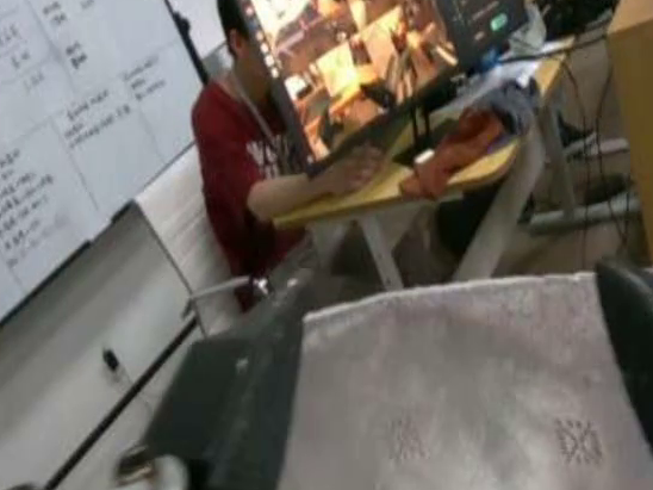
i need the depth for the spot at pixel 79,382 250.2 centimetres
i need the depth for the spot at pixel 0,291 214.7 centimetres
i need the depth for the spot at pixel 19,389 235.1 centimetres
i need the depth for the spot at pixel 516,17 131.3 centimetres
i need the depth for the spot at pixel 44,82 226.7 centimetres
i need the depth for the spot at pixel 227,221 173.2 centimetres
